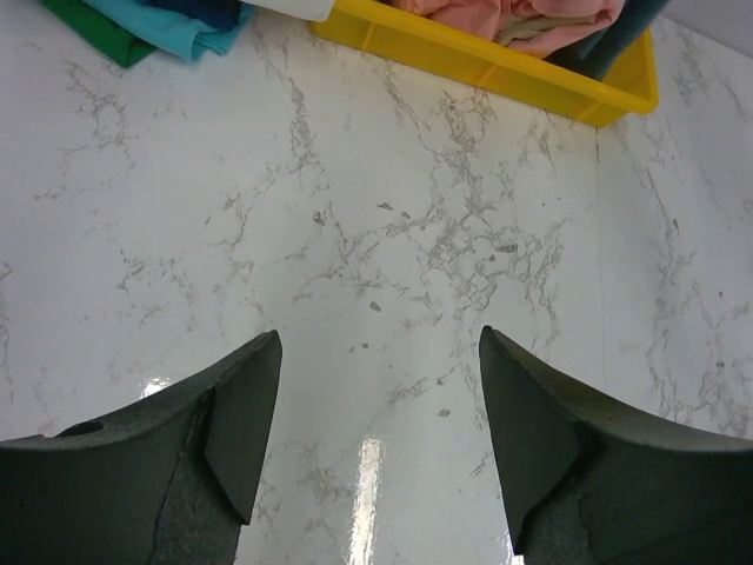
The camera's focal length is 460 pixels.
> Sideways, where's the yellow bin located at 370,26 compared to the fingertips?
left by 9 mm
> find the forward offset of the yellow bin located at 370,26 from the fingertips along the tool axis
353 mm
